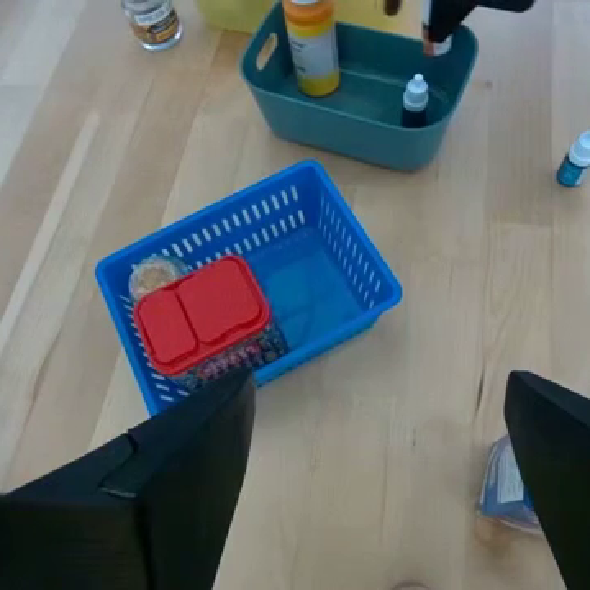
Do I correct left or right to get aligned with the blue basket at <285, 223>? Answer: left
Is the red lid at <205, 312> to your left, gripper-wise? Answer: Yes
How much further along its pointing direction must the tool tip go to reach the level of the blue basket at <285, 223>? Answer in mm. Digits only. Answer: 265
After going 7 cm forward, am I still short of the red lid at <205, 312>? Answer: Yes
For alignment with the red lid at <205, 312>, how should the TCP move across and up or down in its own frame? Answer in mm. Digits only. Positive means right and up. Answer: -74, -43
